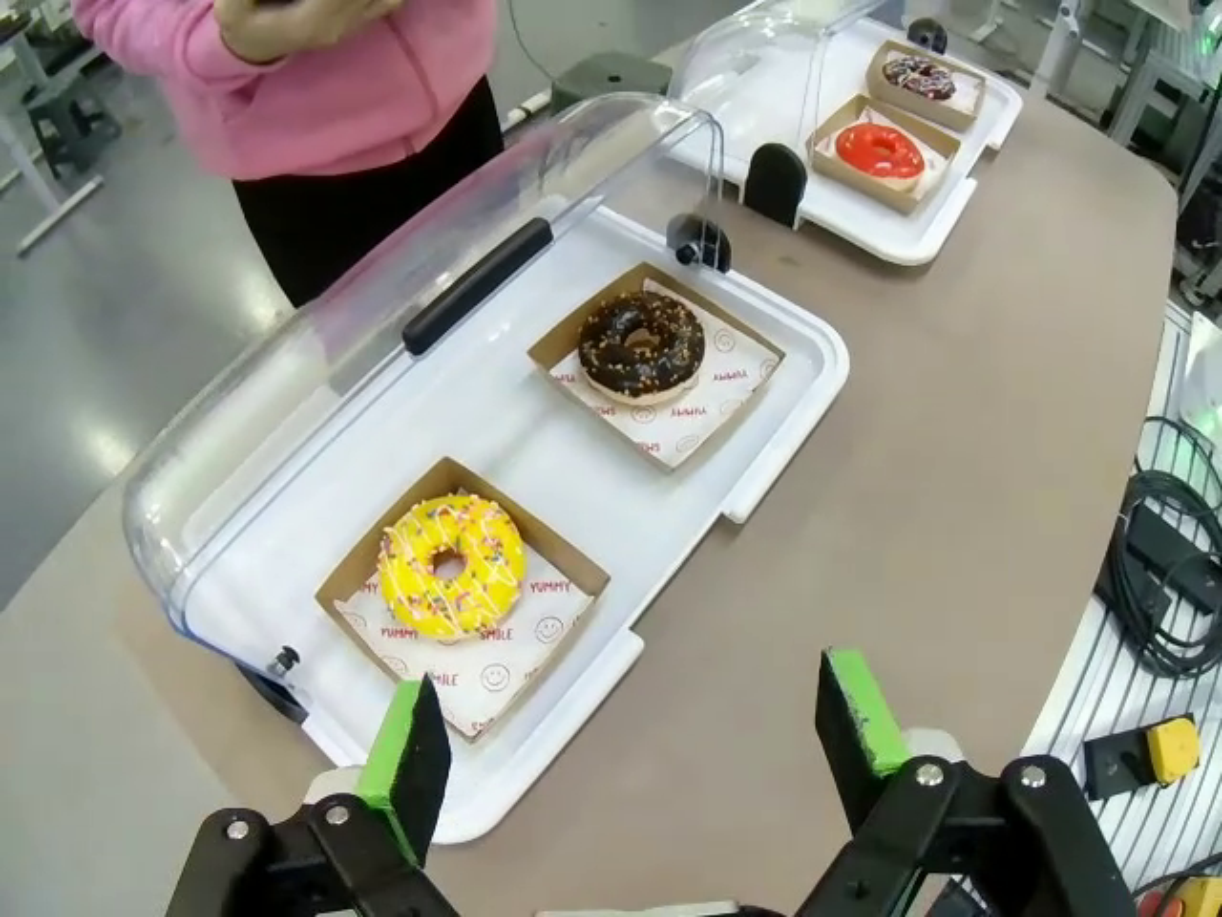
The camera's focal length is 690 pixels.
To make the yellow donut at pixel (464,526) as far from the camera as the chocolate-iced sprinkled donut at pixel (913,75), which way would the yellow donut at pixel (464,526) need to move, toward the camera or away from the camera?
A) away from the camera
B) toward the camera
A
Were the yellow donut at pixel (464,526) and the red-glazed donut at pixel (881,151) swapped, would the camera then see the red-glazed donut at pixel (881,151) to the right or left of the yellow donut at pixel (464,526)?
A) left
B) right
A
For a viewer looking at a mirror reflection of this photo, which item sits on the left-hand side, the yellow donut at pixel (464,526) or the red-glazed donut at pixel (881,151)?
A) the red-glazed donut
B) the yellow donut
A
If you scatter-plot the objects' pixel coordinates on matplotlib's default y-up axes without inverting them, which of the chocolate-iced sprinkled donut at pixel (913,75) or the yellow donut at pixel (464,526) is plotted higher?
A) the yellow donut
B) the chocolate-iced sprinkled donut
A
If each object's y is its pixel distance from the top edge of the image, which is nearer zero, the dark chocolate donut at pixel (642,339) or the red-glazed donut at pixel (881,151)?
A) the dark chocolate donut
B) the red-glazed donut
B
